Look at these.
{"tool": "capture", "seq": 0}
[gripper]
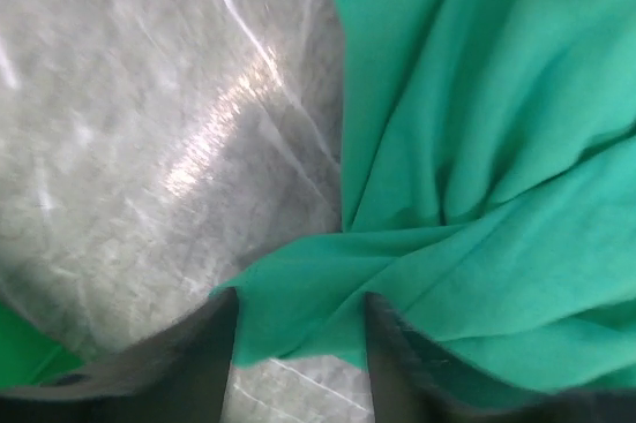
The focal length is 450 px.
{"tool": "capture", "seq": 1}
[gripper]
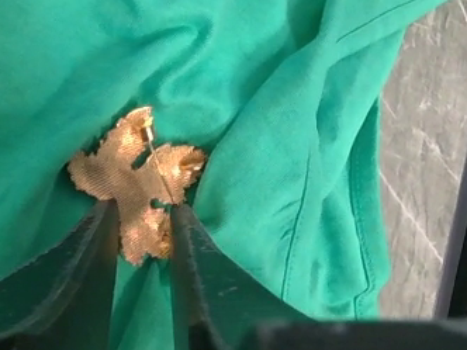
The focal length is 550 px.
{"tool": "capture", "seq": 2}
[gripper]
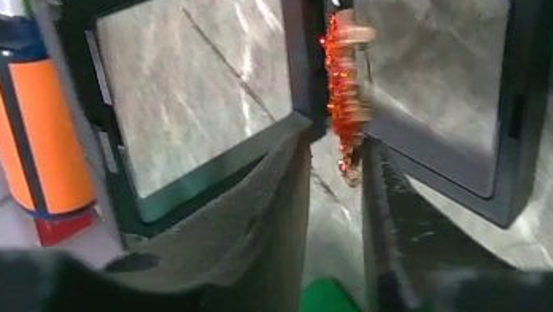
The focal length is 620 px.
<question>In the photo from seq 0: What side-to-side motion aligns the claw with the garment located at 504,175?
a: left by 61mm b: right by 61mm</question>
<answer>b</answer>
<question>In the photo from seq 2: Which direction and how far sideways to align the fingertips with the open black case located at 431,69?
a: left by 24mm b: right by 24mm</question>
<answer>b</answer>
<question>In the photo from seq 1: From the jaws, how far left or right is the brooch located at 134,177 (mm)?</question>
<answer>Left by 3mm.</answer>
